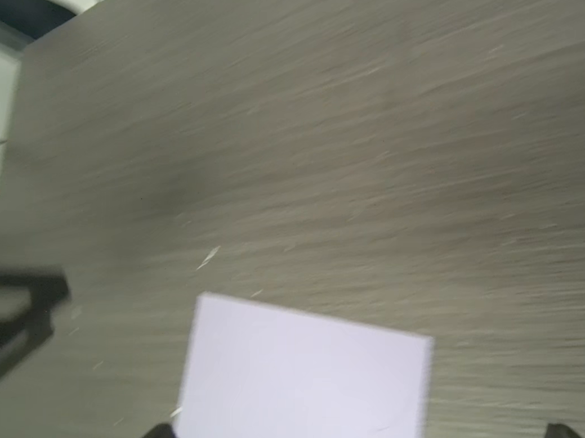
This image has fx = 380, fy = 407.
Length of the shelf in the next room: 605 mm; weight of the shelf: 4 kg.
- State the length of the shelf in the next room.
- 605 mm
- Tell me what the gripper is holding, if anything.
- The gripper doesn't appear to be holding anything.
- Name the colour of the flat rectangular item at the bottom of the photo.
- It is white with a slight lavender tint.
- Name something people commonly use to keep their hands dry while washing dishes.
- Rubber gloves
- If you measured straight from the sheet near (301, 428) to pixel (146, 340) with a ruler, what would you get, in inches? Format: JSON
- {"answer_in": 6.9}
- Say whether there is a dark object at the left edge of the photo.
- Yes, there is.
